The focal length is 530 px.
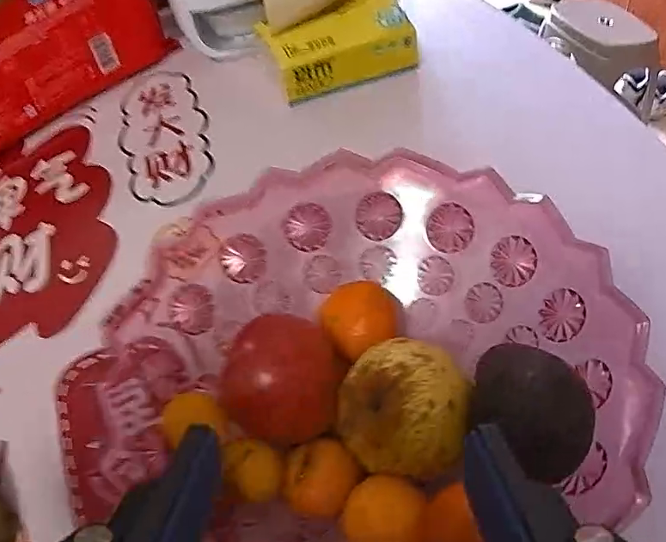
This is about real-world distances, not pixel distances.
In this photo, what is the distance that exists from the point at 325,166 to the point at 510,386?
169 mm

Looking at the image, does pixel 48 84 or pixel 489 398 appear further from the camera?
pixel 48 84

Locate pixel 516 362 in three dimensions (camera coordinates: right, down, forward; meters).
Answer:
(0.082, 0.041, 0.224)

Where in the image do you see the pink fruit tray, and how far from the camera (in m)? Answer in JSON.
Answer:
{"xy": [512, 223], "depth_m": 0.287}

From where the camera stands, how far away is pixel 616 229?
0.35 m

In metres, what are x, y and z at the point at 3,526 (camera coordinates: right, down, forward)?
(-0.204, 0.153, 0.247)

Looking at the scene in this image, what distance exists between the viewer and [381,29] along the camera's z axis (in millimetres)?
439

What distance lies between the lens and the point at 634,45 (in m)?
1.09

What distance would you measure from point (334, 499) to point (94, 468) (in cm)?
15.8

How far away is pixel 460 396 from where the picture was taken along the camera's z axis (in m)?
0.23

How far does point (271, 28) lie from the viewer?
1.456 feet

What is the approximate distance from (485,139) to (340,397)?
0.27 meters

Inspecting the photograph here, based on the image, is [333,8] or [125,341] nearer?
[125,341]

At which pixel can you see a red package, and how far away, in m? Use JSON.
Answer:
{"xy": [31, 68], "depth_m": 0.456}

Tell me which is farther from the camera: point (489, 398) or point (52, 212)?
point (52, 212)

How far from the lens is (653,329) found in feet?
0.98

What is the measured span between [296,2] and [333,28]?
4.3 cm

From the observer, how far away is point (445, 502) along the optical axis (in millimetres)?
195

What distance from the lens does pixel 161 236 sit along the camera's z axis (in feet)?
1.27
